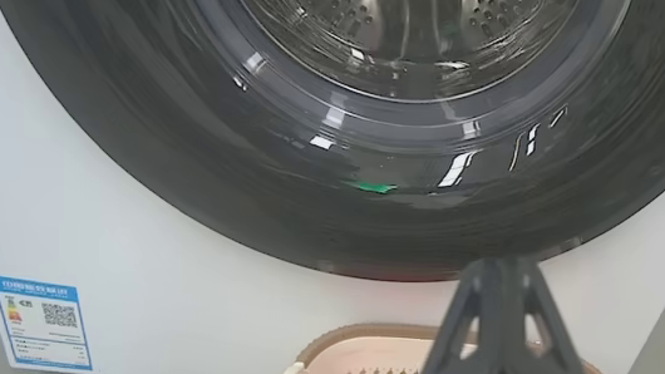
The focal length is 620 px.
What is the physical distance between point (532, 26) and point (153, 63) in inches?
10.39

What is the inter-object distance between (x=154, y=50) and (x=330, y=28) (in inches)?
4.58

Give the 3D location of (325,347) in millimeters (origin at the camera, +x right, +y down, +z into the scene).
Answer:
(-5, 133, 520)

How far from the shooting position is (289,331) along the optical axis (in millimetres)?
573

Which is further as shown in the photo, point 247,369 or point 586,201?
point 247,369

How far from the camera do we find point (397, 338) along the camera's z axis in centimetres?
53.1

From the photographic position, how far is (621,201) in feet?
1.384

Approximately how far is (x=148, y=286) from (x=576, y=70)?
1.262 feet

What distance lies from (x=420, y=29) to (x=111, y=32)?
203mm

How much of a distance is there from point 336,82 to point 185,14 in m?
0.107

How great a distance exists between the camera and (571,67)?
431 millimetres

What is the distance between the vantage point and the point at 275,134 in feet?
1.544

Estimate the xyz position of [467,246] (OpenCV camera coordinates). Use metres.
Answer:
(0.103, 0.046, 0.463)

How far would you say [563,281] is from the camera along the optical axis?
1.599 feet

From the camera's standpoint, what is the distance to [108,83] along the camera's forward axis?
449 millimetres

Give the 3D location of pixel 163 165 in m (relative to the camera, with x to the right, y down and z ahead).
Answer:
(-0.112, -0.014, 0.469)

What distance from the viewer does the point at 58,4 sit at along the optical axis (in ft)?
1.382

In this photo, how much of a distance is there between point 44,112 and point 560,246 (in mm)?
374

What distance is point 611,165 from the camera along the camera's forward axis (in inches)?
16.79
